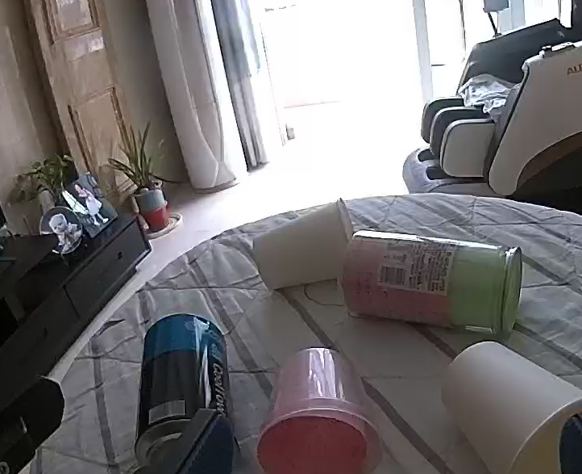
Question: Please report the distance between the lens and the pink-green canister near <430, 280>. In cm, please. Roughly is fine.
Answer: It's about 34 cm away.

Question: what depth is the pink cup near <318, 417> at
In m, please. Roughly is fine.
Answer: It's 0.24 m away.

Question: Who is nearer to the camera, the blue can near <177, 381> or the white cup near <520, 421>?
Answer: The white cup.

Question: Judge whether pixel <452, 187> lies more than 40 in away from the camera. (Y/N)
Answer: Y

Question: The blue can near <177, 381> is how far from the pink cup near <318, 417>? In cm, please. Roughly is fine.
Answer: I'd say 10 cm.

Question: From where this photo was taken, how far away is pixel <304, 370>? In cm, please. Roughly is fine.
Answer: About 28 cm.

